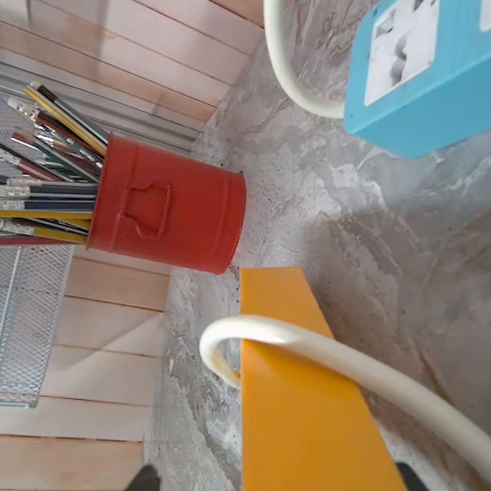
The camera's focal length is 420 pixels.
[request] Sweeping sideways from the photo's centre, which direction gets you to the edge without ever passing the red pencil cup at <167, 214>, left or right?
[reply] right
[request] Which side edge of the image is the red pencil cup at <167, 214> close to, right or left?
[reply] left
